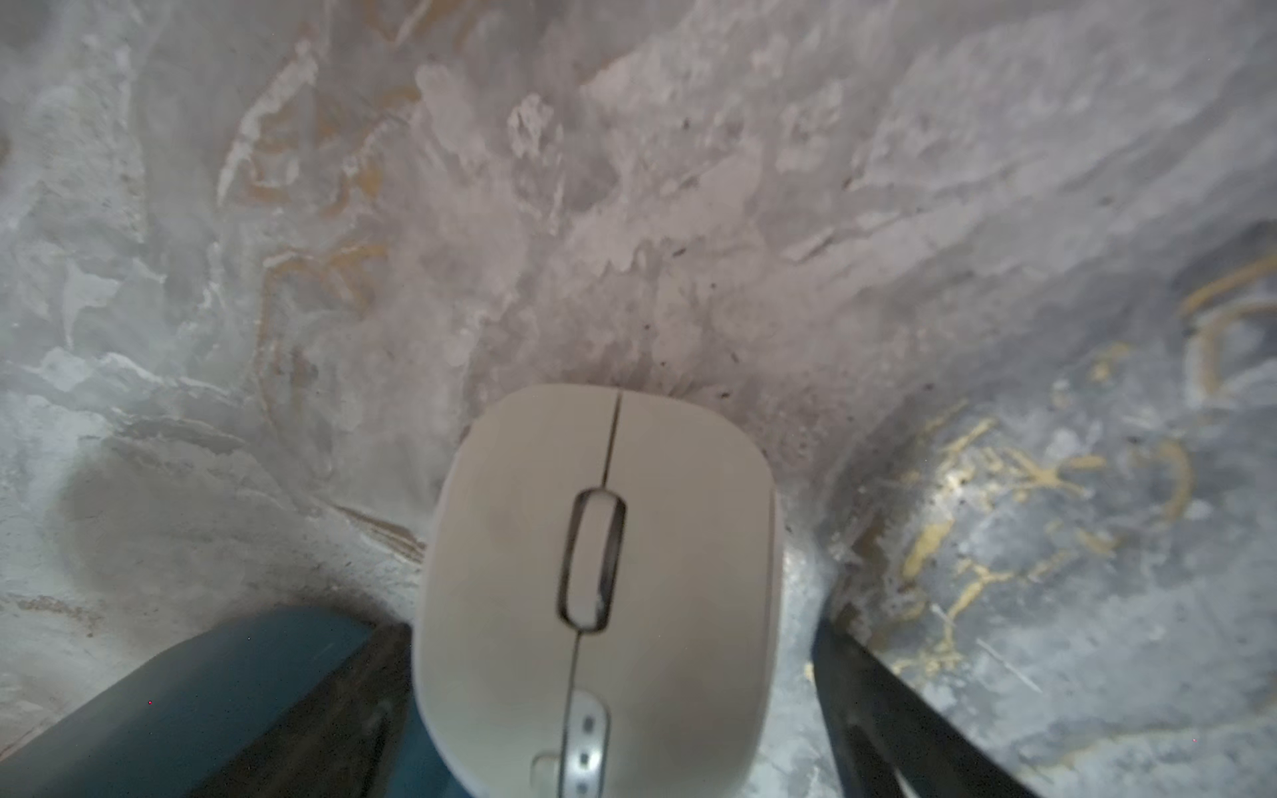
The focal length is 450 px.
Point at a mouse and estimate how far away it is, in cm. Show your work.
Position in the image: (600, 602)
Edge pixels: (420, 586), (779, 602)
Span in pixels = sqrt((779 - 420)^2 + (602 - 586)^2) = 359 px
Actual span ≈ 5.6 cm
Distance = focal length * actual span / span in pixels = 450 * 5.6 / 359 = 7.0 cm
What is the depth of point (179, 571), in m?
0.16
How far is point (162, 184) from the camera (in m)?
0.10
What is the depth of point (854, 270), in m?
0.07
